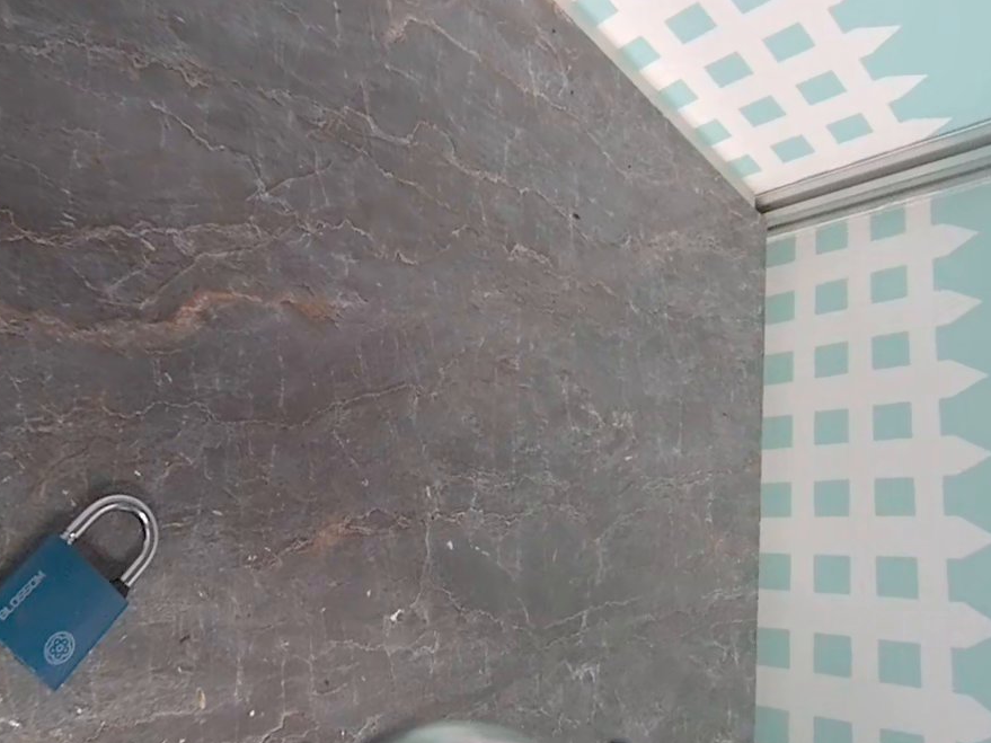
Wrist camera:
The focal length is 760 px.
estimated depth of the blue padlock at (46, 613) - 255 millimetres
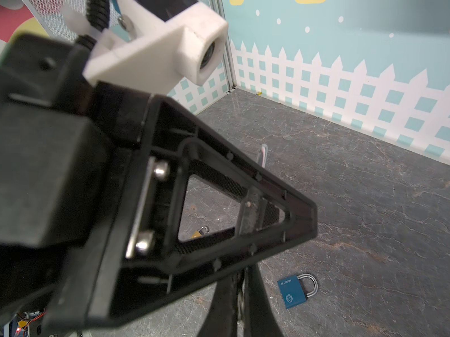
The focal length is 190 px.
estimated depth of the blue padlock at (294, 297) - 300 millimetres
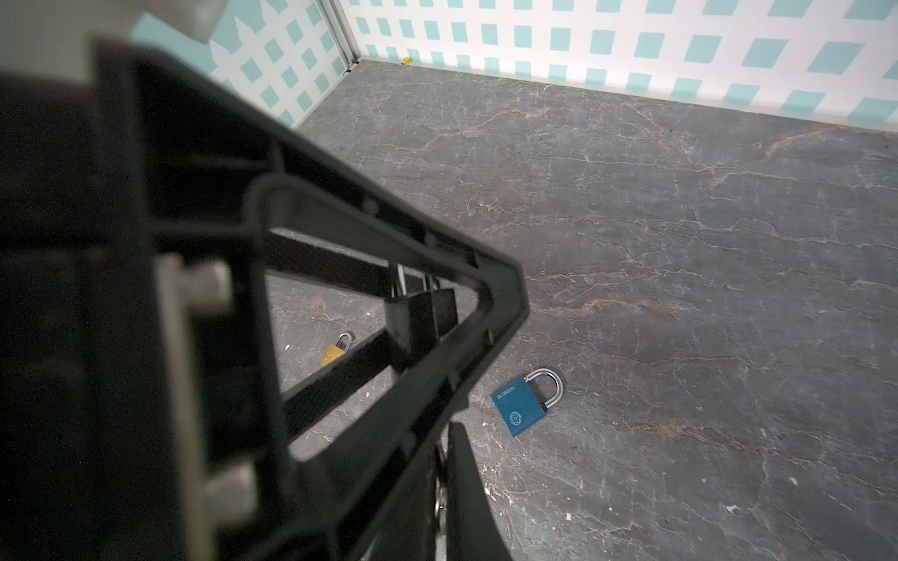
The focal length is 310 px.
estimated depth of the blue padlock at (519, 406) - 278 millimetres
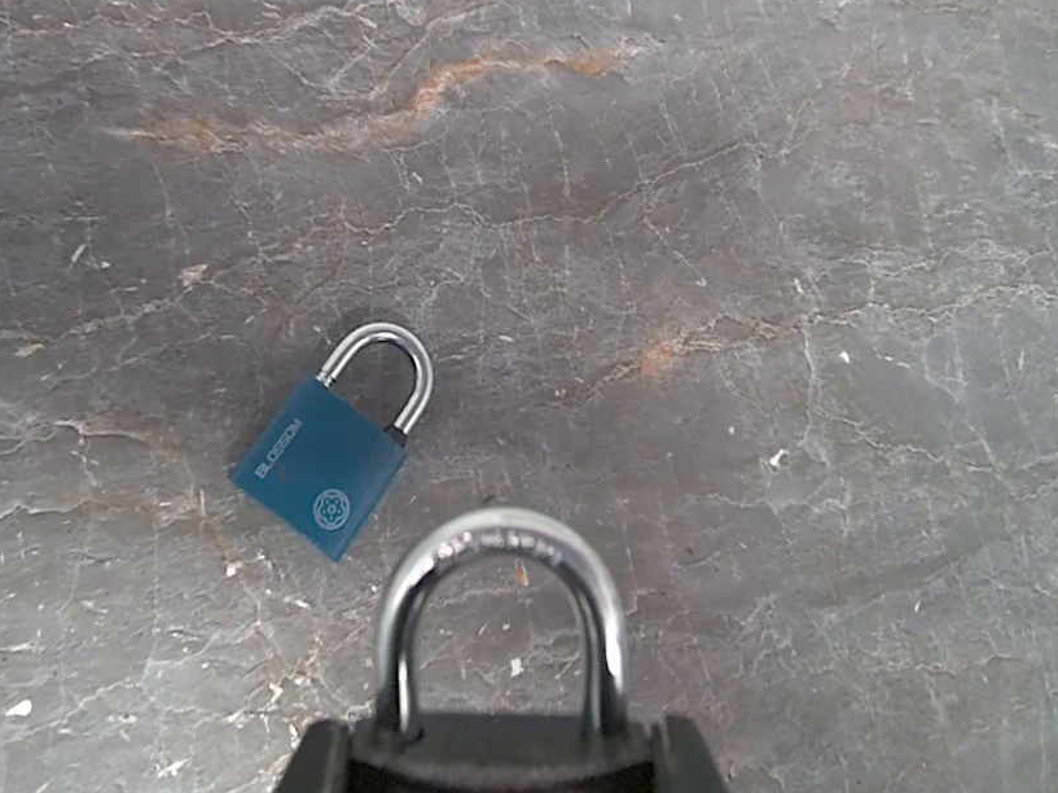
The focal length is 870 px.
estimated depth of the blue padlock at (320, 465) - 240 millimetres
